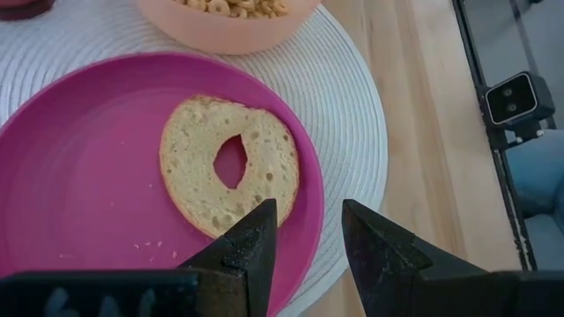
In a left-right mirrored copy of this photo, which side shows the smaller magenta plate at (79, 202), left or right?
Right
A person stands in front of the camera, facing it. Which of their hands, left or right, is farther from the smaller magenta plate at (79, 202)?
Left
